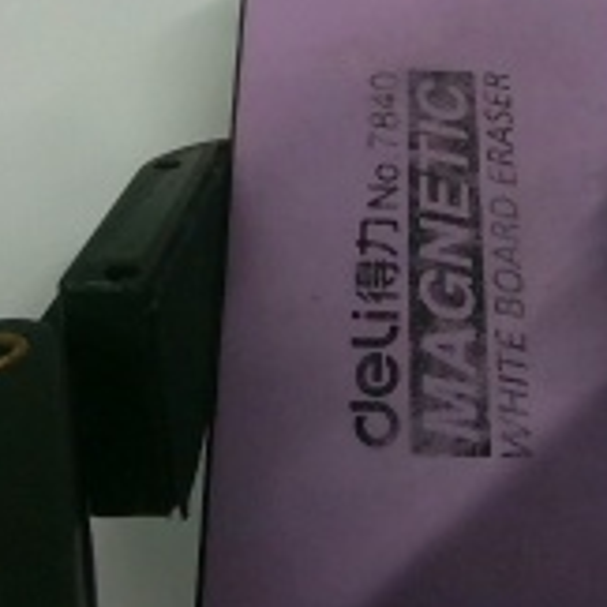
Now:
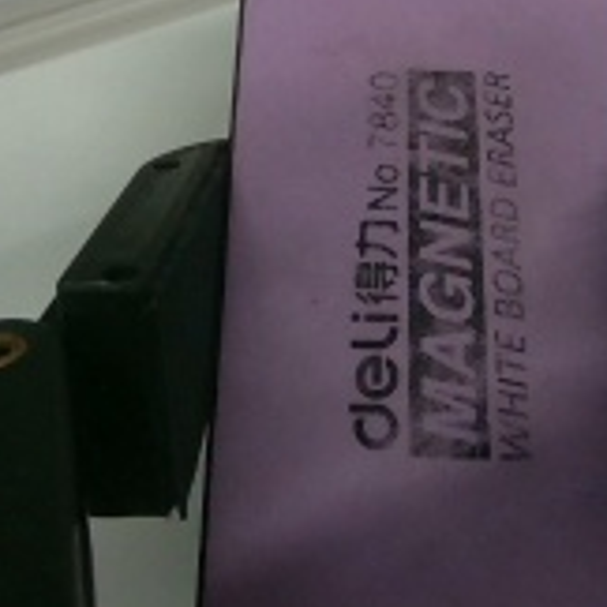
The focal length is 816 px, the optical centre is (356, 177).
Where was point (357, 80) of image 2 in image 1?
moved
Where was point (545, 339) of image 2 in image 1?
moved
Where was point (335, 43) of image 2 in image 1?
moved
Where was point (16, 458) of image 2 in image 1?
on the gripper
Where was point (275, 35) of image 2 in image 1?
moved
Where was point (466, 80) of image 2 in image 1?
moved
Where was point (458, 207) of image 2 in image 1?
moved
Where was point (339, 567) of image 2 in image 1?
moved
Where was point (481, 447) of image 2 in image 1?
moved
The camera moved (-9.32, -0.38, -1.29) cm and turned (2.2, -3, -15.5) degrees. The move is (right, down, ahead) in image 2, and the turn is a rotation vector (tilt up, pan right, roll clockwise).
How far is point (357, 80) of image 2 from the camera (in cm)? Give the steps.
Same point in image 1: it moved, so can't triangulate
Depth ≈ 9.3 cm
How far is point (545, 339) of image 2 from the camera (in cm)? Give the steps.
Same point in image 1: it moved, so can't triangulate
Depth ≈ 8.2 cm
